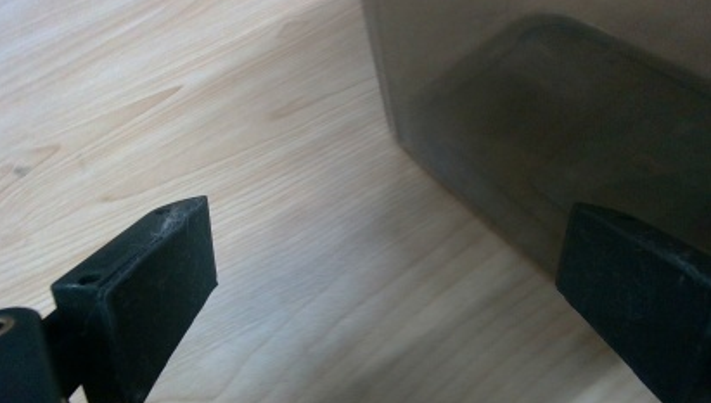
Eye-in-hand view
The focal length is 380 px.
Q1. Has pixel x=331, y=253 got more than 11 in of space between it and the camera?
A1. No

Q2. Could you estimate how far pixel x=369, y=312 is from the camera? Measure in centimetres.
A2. 14.2 cm

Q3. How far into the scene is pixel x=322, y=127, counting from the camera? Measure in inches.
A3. 7.3 in

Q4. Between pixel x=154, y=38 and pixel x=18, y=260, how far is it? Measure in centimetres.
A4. 15.0 cm

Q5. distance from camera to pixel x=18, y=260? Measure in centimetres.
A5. 17.0 cm

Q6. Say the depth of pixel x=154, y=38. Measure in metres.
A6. 0.237 m

